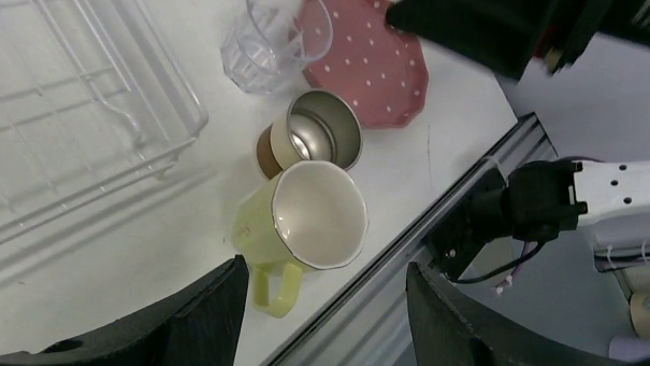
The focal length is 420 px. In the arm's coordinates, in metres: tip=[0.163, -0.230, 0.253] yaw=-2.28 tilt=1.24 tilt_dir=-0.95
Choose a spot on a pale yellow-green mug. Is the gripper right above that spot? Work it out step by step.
Pale yellow-green mug: pixel (302, 199)
Where the gripper would land: (162, 306)
Offset right in the image ≈ 0.072 m
Offset up in the image ≈ 0.080 m
Image right, in the arm's axes = (cos(yaw), sin(yaw)) = (cos(-2.28), sin(-2.28)) = (-0.651, -0.759)
Image up, in the arm's axes = (-sin(yaw), cos(yaw)) = (0.759, -0.651)
Move = offset right × image right + offset up × image up = 0.072 × (-0.651, -0.759) + 0.080 × (0.759, -0.651) = (0.014, -0.107) m
Goal = tip + move = (0.163, -0.230) + (0.014, -0.107) = (0.177, -0.337) m
Length of the move = √(0.014² + (-0.107)²) = 0.108 m
Lined up (within 0.02 m)? 0.108 ≥ 0.02, so no
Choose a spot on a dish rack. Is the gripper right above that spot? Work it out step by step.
Dish rack: pixel (101, 110)
Where the gripper would land: (162, 306)
Offset right in the image ≈ -0.068 m
Offset up in the image ≈ 0.153 m
Image right, in the arm's axes = (cos(yaw), sin(yaw)) = (cos(-2.28), sin(-2.28)) = (-0.651, -0.759)
Image up, in the arm's axes = (-sin(yaw), cos(yaw)) = (0.759, -0.651)
Move = offset right × image right + offset up × image up = -0.068 × (-0.651, -0.759) + 0.153 × (0.759, -0.651) = (0.160, -0.048) m
Goal = tip + move = (0.163, -0.230) + (0.160, -0.048) = (0.323, -0.278) m
Length of the move = √(0.160² + (-0.048)²) = 0.167 m
Lined up (within 0.02 m)? 0.167 ≥ 0.02, so no
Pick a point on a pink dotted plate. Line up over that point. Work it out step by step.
Pink dotted plate: pixel (373, 67)
Where the gripper would land: (162, 306)
Offset right in the image ≈ 0.205 m
Offset up in the image ≈ 0.301 m
Image right, in the arm's axes = (cos(yaw), sin(yaw)) = (cos(-2.28), sin(-2.28)) = (-0.651, -0.759)
Image up, in the arm's axes = (-sin(yaw), cos(yaw)) = (0.759, -0.651)
Move = offset right × image right + offset up × image up = 0.205 × (-0.651, -0.759) + 0.301 × (0.759, -0.651) = (0.095, -0.352) m
Goal = tip + move = (0.163, -0.230) + (0.095, -0.352) = (0.258, -0.582) m
Length of the move = √(0.095² + (-0.352)²) = 0.365 m
Already lined up (within 0.02 m)? 0.365 ≥ 0.02, so no
